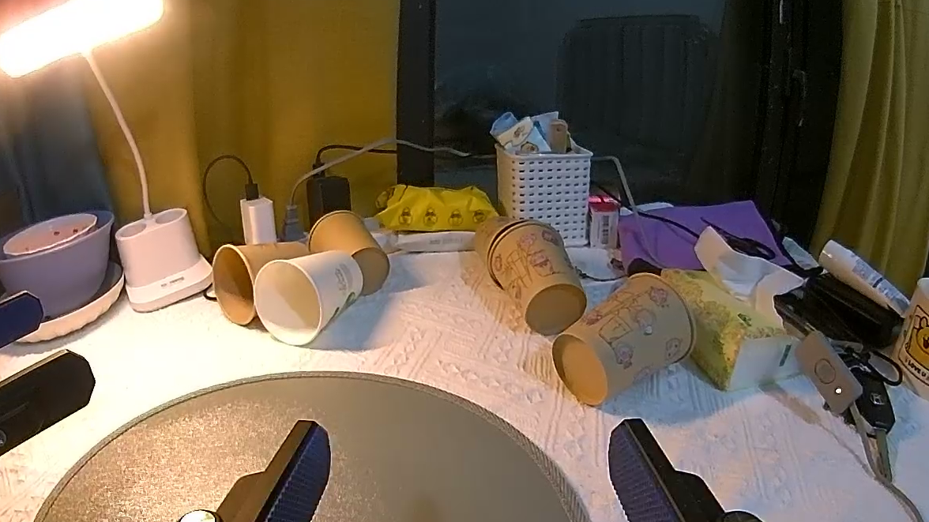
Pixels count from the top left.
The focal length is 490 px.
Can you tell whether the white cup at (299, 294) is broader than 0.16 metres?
no
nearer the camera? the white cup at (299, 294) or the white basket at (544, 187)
the white cup
